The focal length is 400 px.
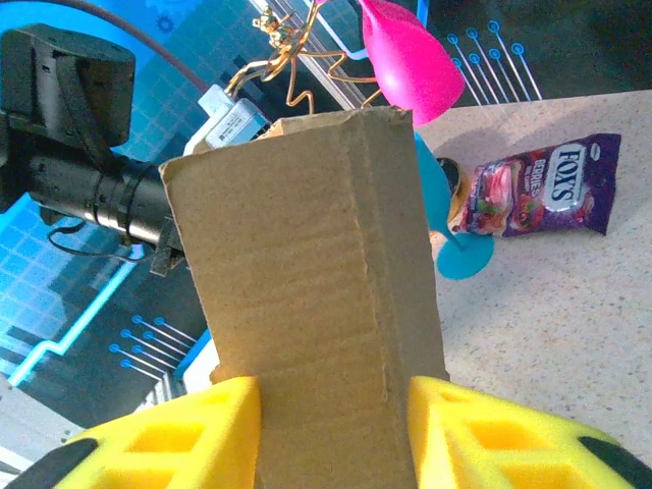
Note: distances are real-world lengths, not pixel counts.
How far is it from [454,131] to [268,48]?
0.419 meters

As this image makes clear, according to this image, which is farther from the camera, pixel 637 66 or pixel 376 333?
pixel 637 66

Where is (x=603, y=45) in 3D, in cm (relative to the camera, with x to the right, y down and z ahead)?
(30.8, -22.7, 44.0)

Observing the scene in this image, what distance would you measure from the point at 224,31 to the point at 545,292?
722mm

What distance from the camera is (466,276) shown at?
466mm

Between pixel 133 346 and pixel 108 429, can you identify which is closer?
pixel 108 429

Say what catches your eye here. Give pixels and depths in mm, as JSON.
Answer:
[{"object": "purple snack packet", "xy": [535, 195], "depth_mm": 427}]

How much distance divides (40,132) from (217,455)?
0.281 m

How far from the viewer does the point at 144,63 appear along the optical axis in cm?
71.1

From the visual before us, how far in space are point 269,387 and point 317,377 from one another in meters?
0.011

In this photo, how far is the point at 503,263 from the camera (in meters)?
0.443

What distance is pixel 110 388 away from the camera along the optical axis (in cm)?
82.2

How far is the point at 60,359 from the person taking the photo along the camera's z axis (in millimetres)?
764

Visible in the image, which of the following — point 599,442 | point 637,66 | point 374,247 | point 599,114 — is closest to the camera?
point 599,442

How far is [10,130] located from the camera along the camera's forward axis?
0.252 meters

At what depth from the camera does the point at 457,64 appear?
24.16 inches

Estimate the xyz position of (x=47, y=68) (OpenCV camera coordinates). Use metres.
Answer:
(-0.171, -0.110, 0.240)

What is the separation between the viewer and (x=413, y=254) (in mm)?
106
